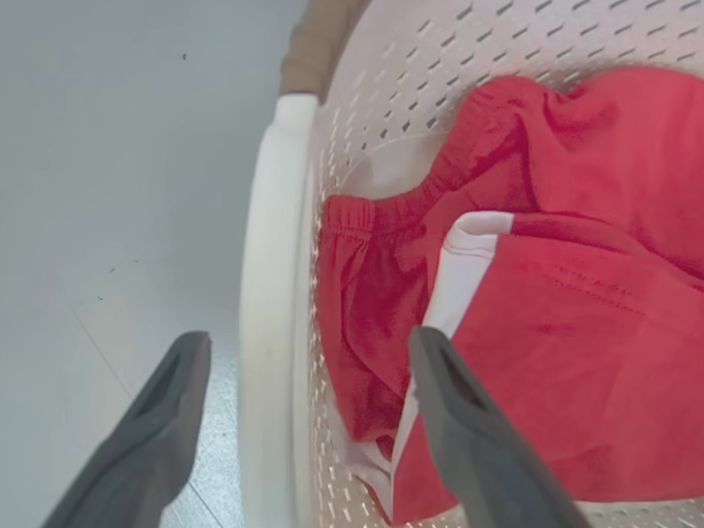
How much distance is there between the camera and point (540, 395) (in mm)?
198

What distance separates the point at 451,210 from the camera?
8.44 inches

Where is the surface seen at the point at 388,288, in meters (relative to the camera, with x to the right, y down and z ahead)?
(0.016, 0.011, 0.228)

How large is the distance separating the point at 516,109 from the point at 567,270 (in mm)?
65

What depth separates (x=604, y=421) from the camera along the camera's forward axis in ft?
0.639

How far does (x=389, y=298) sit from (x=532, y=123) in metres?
0.090

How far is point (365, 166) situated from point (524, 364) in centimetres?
11.3

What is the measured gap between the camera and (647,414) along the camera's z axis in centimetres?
19.8

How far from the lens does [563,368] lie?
19.5cm

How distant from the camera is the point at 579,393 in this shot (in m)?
0.195

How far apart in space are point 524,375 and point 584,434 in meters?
0.033

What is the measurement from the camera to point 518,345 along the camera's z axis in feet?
0.649

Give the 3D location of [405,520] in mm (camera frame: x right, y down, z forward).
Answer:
(23, 113, 215)

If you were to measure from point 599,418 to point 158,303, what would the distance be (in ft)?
0.588

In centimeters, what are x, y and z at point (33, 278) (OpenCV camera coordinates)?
(-12.7, 0.6, 19.2)

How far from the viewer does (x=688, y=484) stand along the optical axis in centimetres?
20.9

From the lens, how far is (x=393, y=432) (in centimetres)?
22.2

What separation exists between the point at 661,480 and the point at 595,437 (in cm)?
4.1
